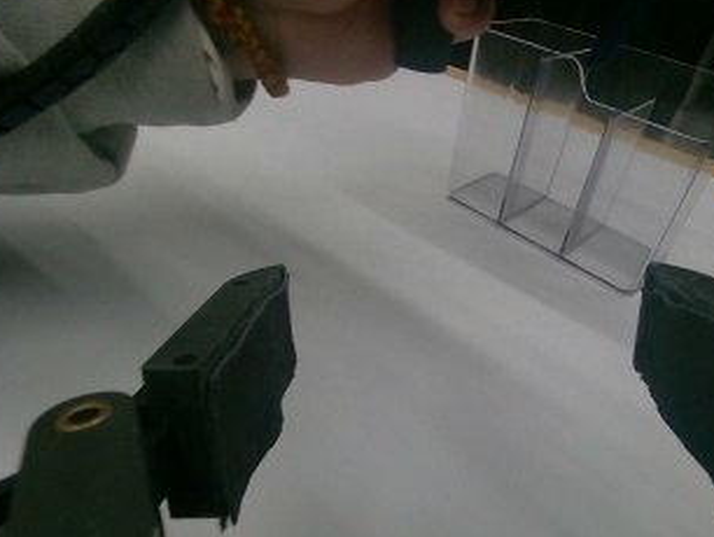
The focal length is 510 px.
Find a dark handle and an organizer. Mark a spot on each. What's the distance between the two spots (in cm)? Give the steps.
Dark handle: at (423, 40), depth ≈ 18.9 cm
Organizer: at (584, 150), depth ≈ 24.4 cm
Offset in the image plane ≈ 8.3 cm
Depth offset = 24.4 - 18.9 = 5.5 cm
Distance = √(offset in the image plane² + depth offset²) = √(8.3² + 5.5²) = 10.0 cm
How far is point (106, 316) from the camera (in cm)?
20.1
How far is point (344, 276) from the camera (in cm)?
24.4
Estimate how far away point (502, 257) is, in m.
0.277
